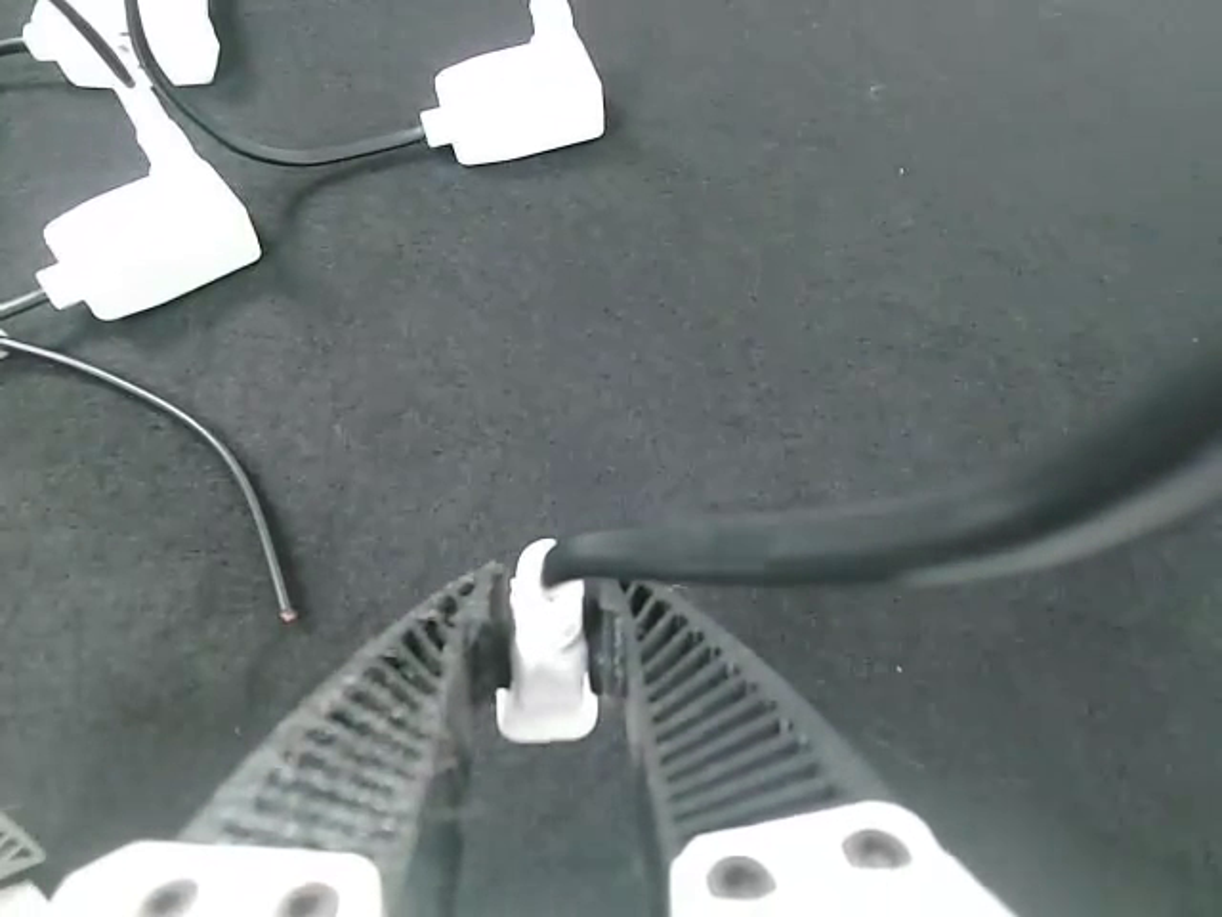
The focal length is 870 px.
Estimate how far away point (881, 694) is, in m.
0.20
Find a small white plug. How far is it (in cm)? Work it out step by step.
Position in the image: (159, 237)
Opposite edges: (44, 290), (203, 161)
Span in pixels = sqrt((203 - 44)**2 + (290 - 161)**2) = 205 px
Actual span ~ 5.5 cm
Distance = focal length * actual span / span in pixels = 870 * 5.5 / 205 = 23.3 cm
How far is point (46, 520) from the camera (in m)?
0.22
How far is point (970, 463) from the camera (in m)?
0.22
